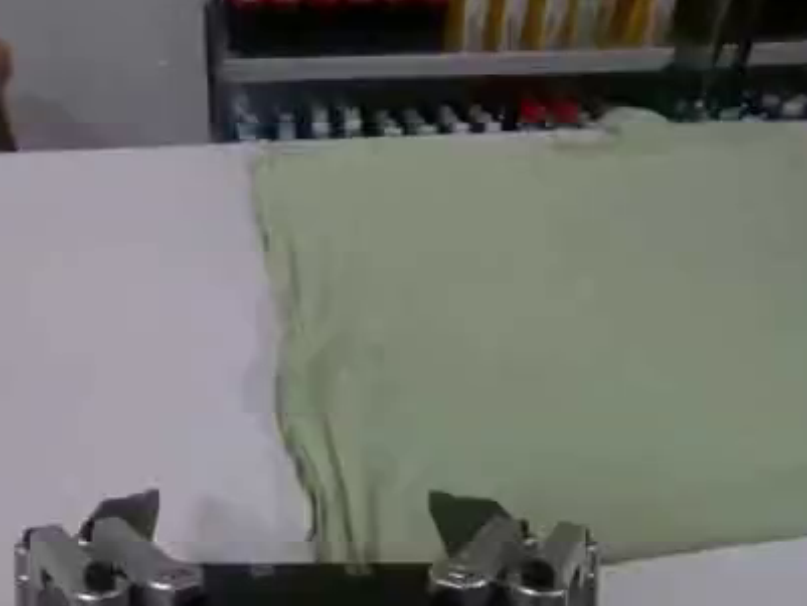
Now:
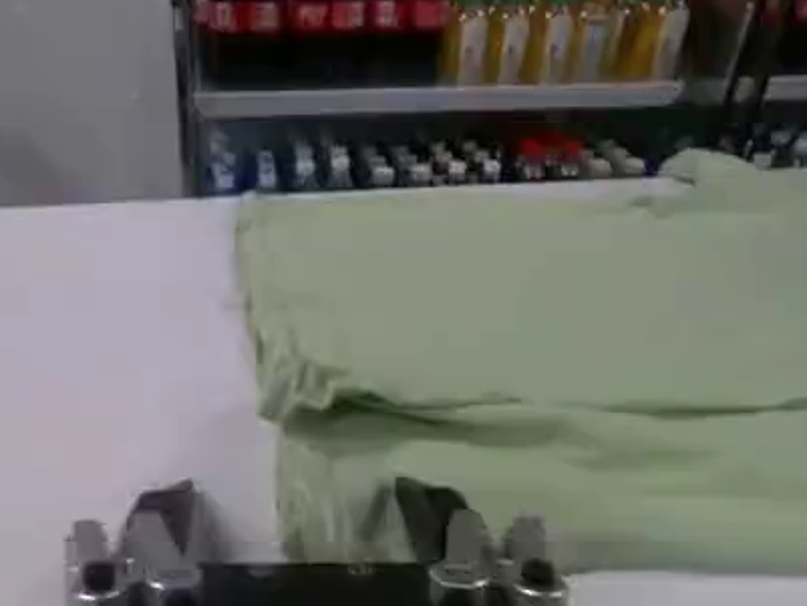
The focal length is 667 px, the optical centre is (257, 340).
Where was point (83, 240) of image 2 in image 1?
[136, 173]
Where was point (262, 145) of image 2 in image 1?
[282, 108]
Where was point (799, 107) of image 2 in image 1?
[784, 72]
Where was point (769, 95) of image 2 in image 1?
[753, 60]
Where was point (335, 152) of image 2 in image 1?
[348, 114]
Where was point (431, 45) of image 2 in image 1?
[437, 15]
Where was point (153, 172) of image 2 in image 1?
[184, 129]
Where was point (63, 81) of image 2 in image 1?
[101, 48]
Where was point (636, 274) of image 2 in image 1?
[543, 196]
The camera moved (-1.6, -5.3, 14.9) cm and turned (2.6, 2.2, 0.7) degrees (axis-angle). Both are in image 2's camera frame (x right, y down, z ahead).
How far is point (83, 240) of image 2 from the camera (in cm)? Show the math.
In image 1: (136, 173)
Lens distortion: small
Corrected for the turn = (136, 173) rotated by (-2.6, -2.2, -0.7) degrees = (109, 205)
Shift in y = 205 - 240 = -35 px
Pixels from centre = 205 - 340 = -135 px
Depth = (focal length * move down - pixels from centre * move ahead) / shift = (667 * (-5.3) - (-135) * 14.9) / (-35) = (-3535.1 - (-2011.5)) / (-35) = -1523.6 / (-35) = 43.5 cm
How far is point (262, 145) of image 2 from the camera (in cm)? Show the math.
In image 1: (282, 108)
Lens distortion: small
Corrected for the turn = (282, 108) rotated by (-2.6, -2.2, -0.7) degrees = (254, 141)
Shift in x = 254 - 262 = -8 px, too small to triangulate
Estimated depth ≈ 136.4 cm
